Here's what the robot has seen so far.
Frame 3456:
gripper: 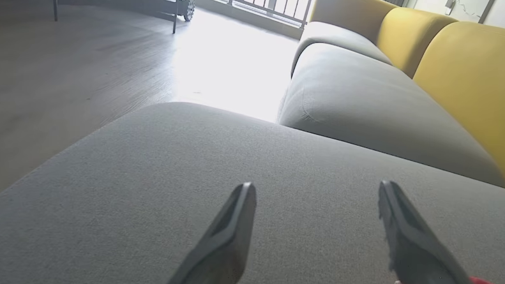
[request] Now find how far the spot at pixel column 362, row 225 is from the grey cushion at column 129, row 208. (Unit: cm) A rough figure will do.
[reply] 22 cm
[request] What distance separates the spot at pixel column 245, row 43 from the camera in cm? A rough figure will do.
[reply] 250 cm
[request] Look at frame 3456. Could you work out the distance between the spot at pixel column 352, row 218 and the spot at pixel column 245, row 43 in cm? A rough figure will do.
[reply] 236 cm
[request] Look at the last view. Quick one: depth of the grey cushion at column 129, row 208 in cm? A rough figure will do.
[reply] 29 cm
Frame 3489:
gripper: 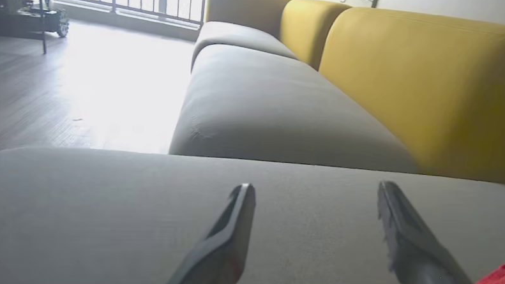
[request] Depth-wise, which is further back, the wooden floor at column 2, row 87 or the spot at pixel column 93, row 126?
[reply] the wooden floor at column 2, row 87
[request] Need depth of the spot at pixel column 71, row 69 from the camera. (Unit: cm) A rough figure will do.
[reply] 184 cm
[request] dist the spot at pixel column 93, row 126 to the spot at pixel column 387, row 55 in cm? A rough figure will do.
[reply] 110 cm
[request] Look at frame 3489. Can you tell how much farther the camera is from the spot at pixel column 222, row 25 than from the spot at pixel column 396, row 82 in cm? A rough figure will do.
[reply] 137 cm
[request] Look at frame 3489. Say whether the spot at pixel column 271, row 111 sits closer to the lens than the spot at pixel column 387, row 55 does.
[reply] yes
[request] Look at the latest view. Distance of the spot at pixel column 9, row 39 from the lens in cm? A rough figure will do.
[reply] 219 cm
